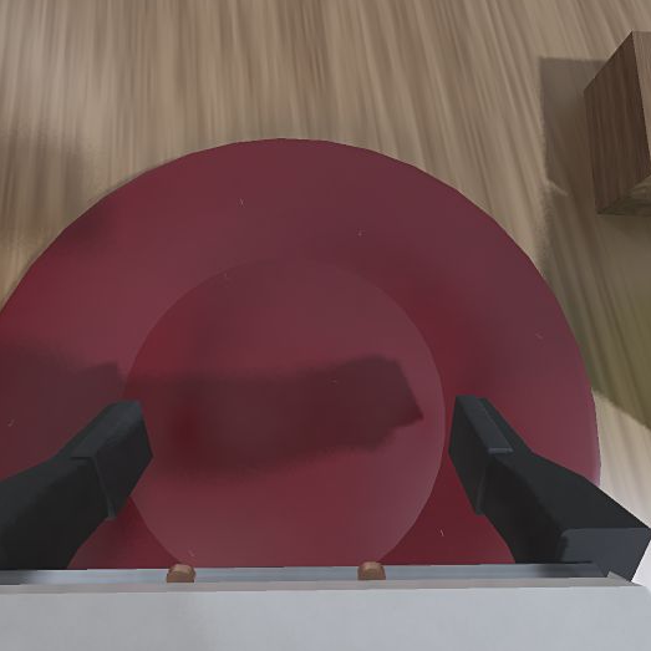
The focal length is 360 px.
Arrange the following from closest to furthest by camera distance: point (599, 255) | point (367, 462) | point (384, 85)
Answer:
point (367, 462) < point (599, 255) < point (384, 85)

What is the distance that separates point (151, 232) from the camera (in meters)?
0.146

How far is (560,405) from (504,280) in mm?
49

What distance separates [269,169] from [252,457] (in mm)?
116

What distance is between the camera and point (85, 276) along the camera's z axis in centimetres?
14.1

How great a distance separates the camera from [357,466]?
0.443 feet

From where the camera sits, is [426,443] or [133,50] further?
[133,50]

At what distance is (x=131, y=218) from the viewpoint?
144mm

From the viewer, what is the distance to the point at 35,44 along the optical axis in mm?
183

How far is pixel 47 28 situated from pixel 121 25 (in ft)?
0.128

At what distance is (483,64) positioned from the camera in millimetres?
178

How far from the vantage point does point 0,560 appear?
0.071m

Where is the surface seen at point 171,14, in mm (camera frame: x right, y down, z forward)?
(-82, -166, 187)

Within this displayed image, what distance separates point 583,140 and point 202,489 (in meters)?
0.228

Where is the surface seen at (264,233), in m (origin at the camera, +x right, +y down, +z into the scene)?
(-0.026, -0.039, 0.151)

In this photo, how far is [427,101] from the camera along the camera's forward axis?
173 millimetres

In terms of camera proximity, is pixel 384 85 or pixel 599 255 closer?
pixel 599 255
